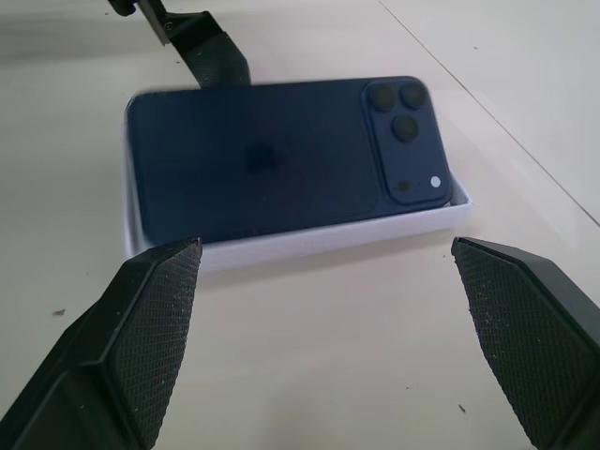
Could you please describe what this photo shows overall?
A dark blue smartphone lies face down in a shallow white box on a pale surface with a thin dark seam and a few small specks. Two black, textured gripper fingers reach in from the lower corners, and another black object enters from the top edge, just behind the phone.
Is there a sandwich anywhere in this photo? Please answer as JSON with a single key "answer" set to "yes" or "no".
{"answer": "no"}
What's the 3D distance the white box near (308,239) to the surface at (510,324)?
I get 100 millimeters.
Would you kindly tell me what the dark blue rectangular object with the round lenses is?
It is a smartphone.
